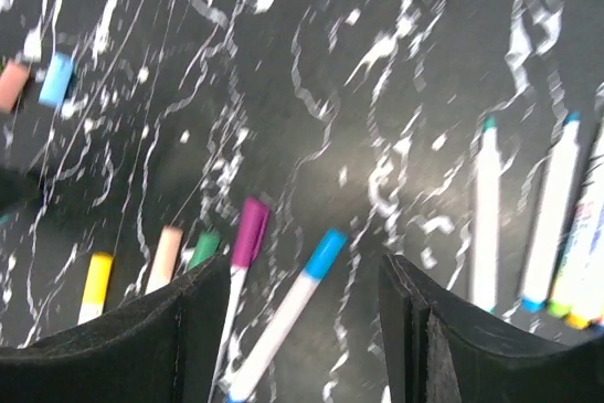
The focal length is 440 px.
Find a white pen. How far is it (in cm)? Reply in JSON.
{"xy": [555, 189], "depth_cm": 23.8}
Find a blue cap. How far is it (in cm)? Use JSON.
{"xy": [332, 242], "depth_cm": 25.1}
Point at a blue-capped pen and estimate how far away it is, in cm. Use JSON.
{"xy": [246, 379], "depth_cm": 26.1}
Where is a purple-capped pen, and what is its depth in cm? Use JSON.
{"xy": [254, 214], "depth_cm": 25.5}
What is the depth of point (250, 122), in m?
0.265
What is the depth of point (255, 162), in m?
0.265
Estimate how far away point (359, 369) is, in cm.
26.0
